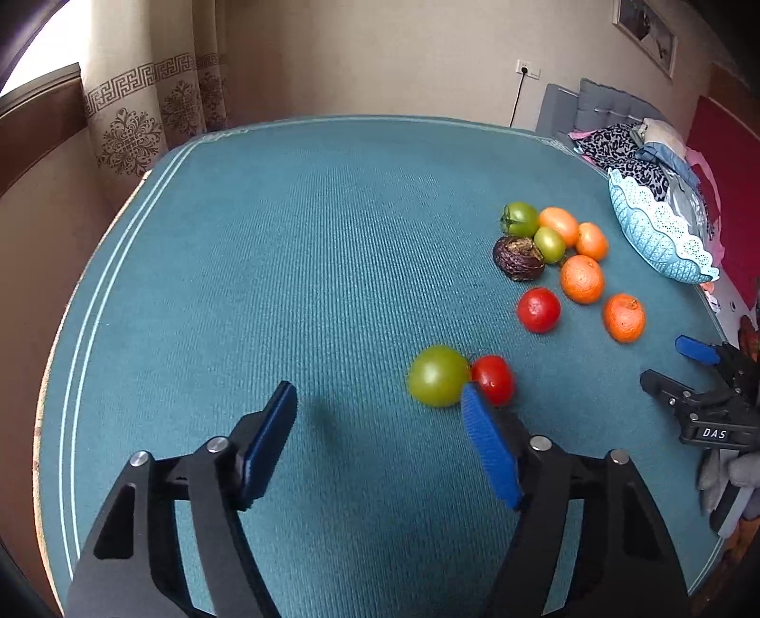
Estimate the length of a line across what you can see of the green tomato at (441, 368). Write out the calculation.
True size ≈ 2.8 cm
Endpoints: (423, 403), (452, 349)
Size in pixels = √((452 - 423)² + (403 - 349)²) = 61 px
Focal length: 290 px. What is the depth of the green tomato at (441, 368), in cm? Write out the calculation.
Distance from the camera = focal length · true size / size in pixels = 290 · 2.8 / 61 = 13.3 cm
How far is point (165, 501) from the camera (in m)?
0.05
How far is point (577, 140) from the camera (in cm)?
115.5
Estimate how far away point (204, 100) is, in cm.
65.1
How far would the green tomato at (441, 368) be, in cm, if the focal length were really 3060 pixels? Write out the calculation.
Distance from the camera = focal length · true size / size in pixels = 3060 · 2.8 / 61 = 140.5 cm
